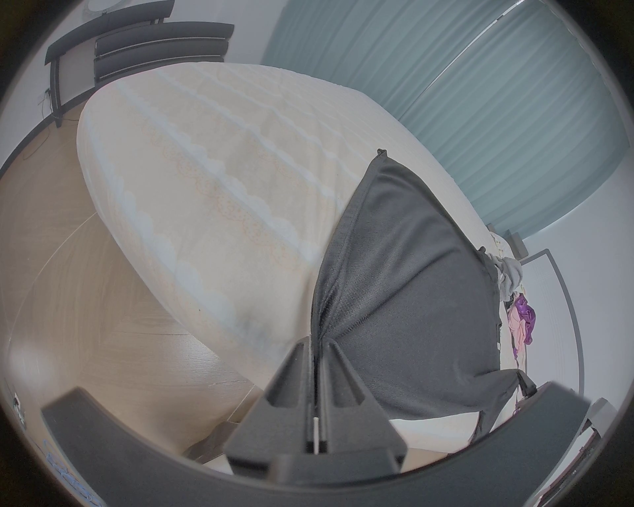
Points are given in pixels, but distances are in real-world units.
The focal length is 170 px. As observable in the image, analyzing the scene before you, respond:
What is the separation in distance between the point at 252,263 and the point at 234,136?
0.149 m

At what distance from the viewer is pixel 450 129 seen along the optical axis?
0.980 m

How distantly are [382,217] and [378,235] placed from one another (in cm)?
3.6

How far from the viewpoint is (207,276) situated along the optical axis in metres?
0.103

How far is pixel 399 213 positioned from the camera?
0.231 metres

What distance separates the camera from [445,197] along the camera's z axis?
1.605 feet

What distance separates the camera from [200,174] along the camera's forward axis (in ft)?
0.400

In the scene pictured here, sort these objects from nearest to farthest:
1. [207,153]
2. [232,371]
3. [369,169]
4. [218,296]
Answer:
1. [218,296]
2. [207,153]
3. [369,169]
4. [232,371]

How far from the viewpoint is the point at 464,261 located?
305 millimetres

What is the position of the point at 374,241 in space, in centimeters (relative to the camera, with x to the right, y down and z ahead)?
(6.1, -1.3, 17.5)

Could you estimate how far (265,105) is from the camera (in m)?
0.216

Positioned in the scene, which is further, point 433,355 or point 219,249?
point 433,355

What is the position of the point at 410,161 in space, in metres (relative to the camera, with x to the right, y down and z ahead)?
(0.288, -0.282, 0.445)

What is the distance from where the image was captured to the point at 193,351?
37.6 centimetres

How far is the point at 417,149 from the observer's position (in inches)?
25.84

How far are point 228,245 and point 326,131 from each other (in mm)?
262

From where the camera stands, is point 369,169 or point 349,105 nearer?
point 369,169

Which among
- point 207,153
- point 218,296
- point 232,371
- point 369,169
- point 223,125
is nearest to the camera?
point 218,296

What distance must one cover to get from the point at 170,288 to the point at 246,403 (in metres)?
0.508

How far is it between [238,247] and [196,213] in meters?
0.044

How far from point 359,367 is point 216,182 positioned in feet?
0.616

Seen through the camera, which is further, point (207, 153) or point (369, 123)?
point (369, 123)

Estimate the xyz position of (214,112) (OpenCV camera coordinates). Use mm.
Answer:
(-129, -180, 159)
